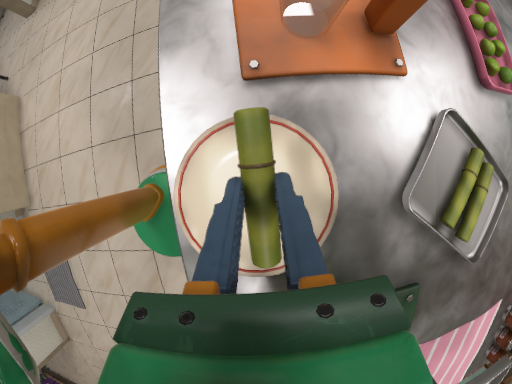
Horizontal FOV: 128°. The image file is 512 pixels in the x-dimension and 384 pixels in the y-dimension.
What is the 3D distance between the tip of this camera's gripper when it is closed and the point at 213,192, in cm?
9.0

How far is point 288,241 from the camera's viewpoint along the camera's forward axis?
95 millimetres

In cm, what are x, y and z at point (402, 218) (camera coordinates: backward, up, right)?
(-24.1, -3.2, 17.9)

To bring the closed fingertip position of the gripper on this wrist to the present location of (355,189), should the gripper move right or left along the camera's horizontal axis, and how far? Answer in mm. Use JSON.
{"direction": "right", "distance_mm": 108}

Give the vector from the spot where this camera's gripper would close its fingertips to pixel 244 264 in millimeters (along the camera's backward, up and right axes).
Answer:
(-73, -84, -15)

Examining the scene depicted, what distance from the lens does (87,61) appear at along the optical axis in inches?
38.39

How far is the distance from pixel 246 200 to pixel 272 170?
27mm

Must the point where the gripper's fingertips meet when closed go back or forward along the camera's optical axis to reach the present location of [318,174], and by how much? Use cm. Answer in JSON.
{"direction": "forward", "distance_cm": 5.8}

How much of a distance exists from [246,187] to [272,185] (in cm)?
1.7

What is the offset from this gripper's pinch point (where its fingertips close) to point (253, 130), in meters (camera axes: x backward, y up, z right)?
(0.028, 0.033, -0.004)

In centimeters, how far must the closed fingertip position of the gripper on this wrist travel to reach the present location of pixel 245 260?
11.0

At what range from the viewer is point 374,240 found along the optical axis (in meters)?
0.246

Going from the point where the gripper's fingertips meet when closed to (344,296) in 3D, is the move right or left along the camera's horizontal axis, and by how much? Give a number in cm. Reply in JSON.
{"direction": "right", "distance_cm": 2.2}

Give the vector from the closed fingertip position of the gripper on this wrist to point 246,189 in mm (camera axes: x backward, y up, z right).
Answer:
(14, -4, -9)

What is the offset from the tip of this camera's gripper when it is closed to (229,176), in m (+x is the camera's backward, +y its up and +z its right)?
(-0.073, 0.011, -0.030)

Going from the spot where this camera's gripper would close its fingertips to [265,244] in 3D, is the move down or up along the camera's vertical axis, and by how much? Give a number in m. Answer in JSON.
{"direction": "down", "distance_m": 0.042}

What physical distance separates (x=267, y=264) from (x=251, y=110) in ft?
0.357

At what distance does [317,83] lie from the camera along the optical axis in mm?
226

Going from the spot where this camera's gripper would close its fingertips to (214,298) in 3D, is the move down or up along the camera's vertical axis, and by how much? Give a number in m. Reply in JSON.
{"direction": "down", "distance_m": 0.036}

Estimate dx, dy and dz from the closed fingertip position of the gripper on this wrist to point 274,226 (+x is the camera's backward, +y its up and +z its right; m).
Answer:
(0.008, -0.029, 0.011)
